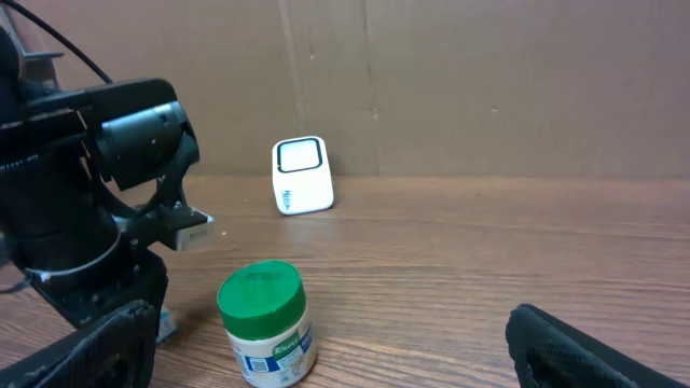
[INFO] the container located at 262,296 fingertip range: 182 mm
[INFO] the small code located at 260,366 fingertip range: 199 mm
